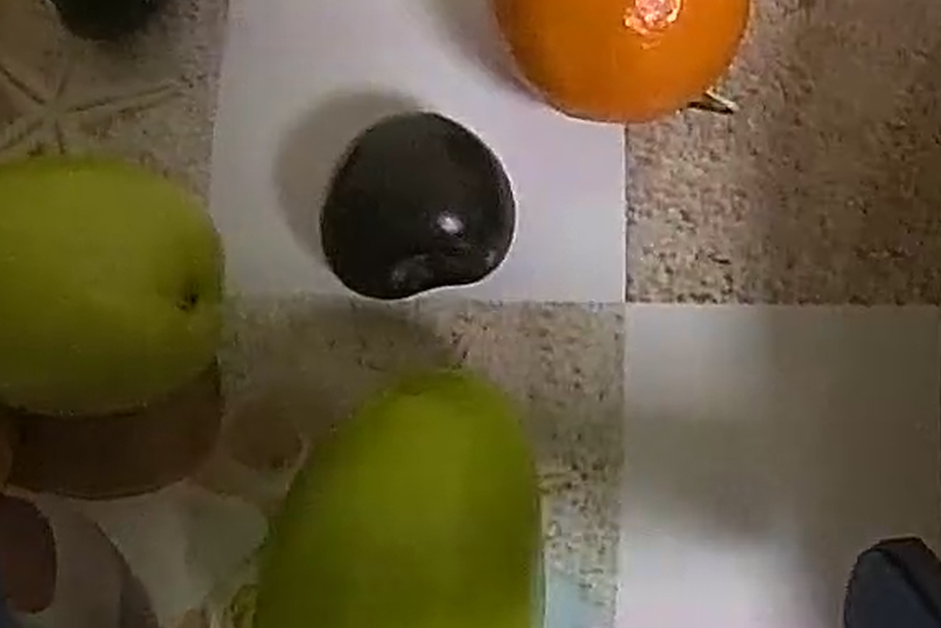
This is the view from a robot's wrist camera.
Question: What's the grasp width for the dark fruit at x=419, y=207, in cm?
Answer: 2.6 centimeters.

Question: Where along the depth axis is the green mango at x=401, y=556, counting from the camera, in cm?
Answer: 11.4 centimeters.

